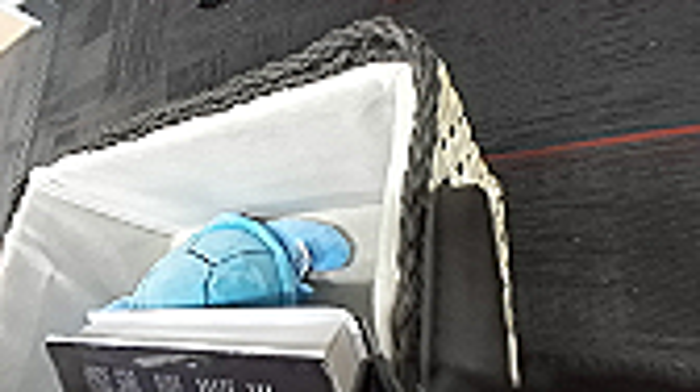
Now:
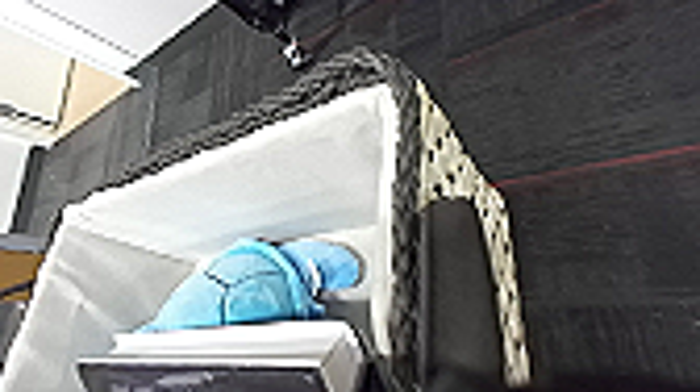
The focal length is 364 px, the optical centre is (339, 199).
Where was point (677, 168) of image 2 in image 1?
[685, 155]
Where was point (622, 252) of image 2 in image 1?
[597, 274]
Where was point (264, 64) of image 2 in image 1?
[174, 0]
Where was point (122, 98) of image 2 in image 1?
[22, 41]
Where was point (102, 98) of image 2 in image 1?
[3, 40]
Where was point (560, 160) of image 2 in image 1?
[521, 136]
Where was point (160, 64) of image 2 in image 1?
[63, 2]
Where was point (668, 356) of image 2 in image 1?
out of view
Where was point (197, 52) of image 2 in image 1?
out of view
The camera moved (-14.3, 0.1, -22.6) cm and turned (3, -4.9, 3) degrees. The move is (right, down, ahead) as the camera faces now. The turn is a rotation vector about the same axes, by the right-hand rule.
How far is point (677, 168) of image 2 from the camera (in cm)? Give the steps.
Same point in image 1: (685, 155)
Lens distortion: small
With the camera's turn undone = (685, 155) rotated by (-3, 4.9, -3) degrees = (744, 151)
Disparity in x = 744 - 677 = 67 px
Pixels from centre = 744 - 339 = 405 px
Depth = (focal length * move right - pixels from centre * move ahead) / disparity = (364 * (-14.3) - 405 * (-22.6)) / 67 = (-5205.2 - (-9153)) / 67 = 3947.8 / 67 = 58.9 cm
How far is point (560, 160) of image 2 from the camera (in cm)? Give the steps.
Same point in image 1: (521, 136)
Lens distortion: small
With the camera's turn undone = (521, 136) rotated by (-3, 4.9, -3) degrees = (557, 142)
Disparity in y = 142 - 160 = -18 px
Pixels from centre = 142 - 199 = -57 px
Depth = (focal length * move down - pixels from centre * move ahead) / disparity = (364 * 0.1 - (-57) * (-22.6)) / (-18) = (36.4 - 1288.2) / (-18) = -1251.8 / (-18) = 69.5 cm
